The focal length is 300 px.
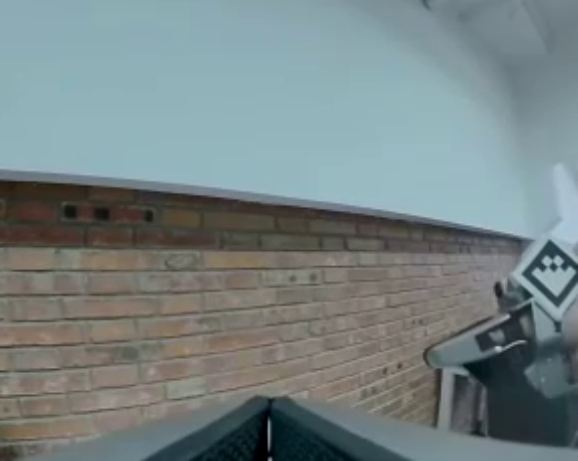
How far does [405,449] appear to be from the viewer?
6.7cm

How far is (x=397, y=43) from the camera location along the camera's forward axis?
1.315m

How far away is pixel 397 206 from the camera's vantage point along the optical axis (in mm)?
1119

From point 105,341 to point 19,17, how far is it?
801 millimetres

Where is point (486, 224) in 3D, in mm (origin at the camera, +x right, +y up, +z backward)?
(1160, 48, -1653)

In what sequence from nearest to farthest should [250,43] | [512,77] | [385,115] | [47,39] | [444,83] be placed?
[47,39], [250,43], [385,115], [444,83], [512,77]

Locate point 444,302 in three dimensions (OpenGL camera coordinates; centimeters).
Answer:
(83.7, -37.8, -153.1)

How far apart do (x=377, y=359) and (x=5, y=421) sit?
1.260 meters

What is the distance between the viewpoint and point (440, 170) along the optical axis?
1.360 metres

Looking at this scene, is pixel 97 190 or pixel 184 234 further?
pixel 184 234

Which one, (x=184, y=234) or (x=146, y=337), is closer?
(x=146, y=337)

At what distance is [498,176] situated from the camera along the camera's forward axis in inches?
74.60

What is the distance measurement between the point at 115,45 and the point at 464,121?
5.828ft

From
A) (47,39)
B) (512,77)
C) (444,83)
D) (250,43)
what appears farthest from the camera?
(512,77)

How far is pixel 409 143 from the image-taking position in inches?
48.27

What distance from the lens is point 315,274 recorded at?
40.62 inches

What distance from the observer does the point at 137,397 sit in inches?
25.58

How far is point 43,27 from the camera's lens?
491mm

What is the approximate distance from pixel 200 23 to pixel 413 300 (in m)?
1.368

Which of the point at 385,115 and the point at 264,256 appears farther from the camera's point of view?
the point at 385,115

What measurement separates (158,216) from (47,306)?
0.355 m

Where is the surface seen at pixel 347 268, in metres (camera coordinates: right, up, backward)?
(0.219, -0.141, -1.124)

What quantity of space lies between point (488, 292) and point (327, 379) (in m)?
1.567
